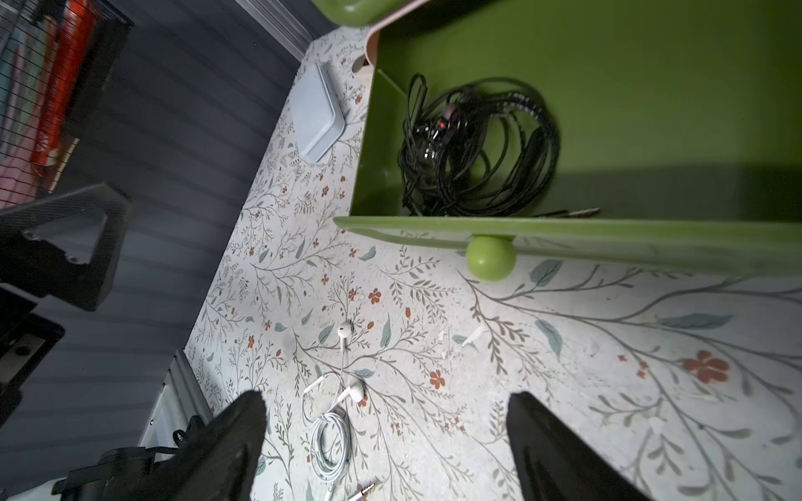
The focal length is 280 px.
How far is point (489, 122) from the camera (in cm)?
18.2
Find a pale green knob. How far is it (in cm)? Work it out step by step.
Location: (491, 251)
Opposite edges: (466, 258), (515, 258)
Size in the image = 515 - 466 = 49 px
Actual size: about 2.2 cm
Distance = focal length * actual size / size in the image = 280 * 2.2 / 49 = 12.6 cm
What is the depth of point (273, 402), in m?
0.368
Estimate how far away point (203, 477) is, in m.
0.062
